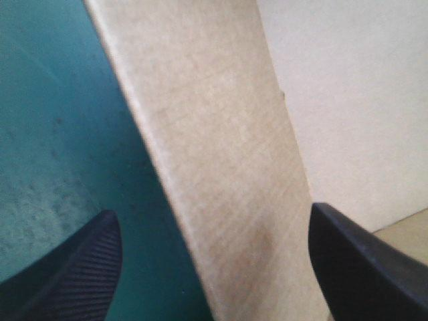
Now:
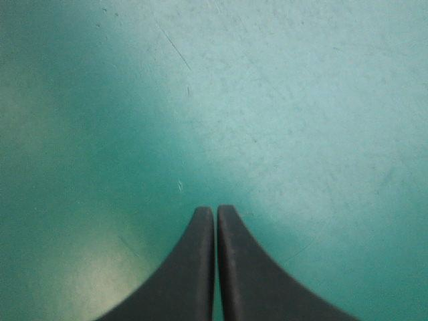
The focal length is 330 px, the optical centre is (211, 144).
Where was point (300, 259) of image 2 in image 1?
out of view
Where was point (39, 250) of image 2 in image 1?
out of view
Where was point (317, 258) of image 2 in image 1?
out of view
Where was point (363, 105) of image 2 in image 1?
out of view
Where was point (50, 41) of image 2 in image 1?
out of view
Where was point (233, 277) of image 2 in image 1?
on the gripper
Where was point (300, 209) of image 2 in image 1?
out of view
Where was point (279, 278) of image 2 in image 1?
on the gripper
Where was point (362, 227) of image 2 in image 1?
out of view
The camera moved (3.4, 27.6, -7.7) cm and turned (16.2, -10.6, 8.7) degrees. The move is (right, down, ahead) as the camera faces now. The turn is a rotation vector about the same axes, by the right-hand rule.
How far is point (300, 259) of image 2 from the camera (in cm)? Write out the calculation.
Match in image 1: out of view, so can't triangulate
Estimated depth ≈ 23.1 cm
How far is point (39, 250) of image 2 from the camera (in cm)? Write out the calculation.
Match in image 1: out of view, so can't triangulate
Estimated depth ≈ 24.4 cm
